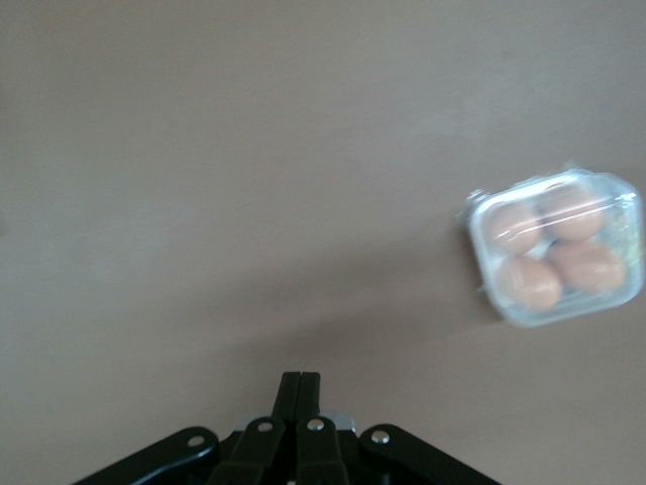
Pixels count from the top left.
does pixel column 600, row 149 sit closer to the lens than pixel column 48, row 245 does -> yes
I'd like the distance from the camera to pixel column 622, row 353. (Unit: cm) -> 34.3 centimeters
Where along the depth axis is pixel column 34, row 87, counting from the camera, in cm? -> 38.9 centimeters
